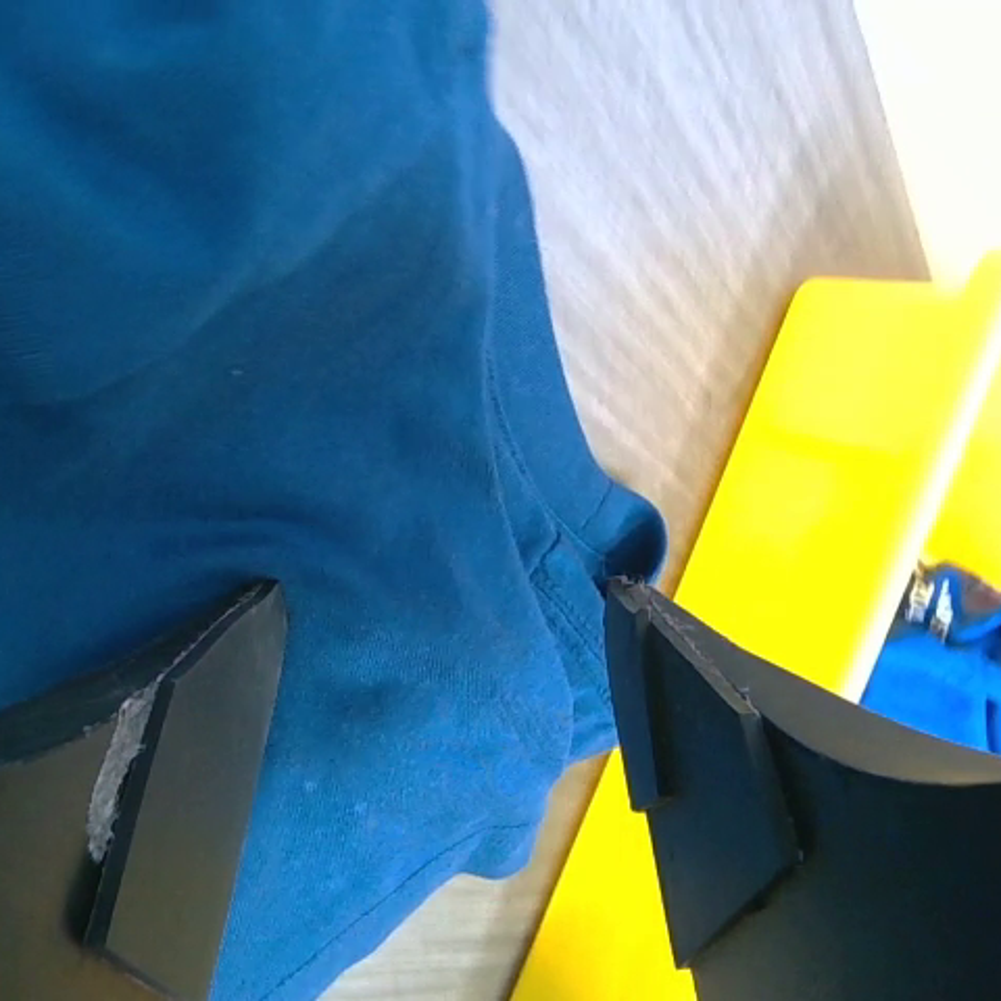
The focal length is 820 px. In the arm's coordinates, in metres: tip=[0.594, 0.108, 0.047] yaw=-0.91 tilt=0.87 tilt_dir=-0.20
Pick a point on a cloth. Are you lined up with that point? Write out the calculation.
Cloth: pixel (167, 318)
Spot straight below the gripper: (395, 574)
Gap right in the image ≈ -0.039 m
Gap up in the image ≈ 0.053 m
Image right, in the arm's axes = (cos(yaw), sin(yaw)) = (cos(-0.91), sin(-0.91)) = (0.614, -0.790)
Image up, in the arm's axes = (-sin(yaw), cos(yaw)) = (0.790, 0.614)
Move = gap right × image right + gap up × image up = -0.039 × (0.614, -0.790) + 0.053 × (0.790, 0.614) = (0.018, 0.063) m
Target = tip + move = (0.594, 0.108) + (0.018, 0.063) = (0.612, 0.171) m
Length of the move = √(0.018² + 0.063²) = 0.066 m
Lined up (within 0.02 m)? 0.066 ≥ 0.02, so no
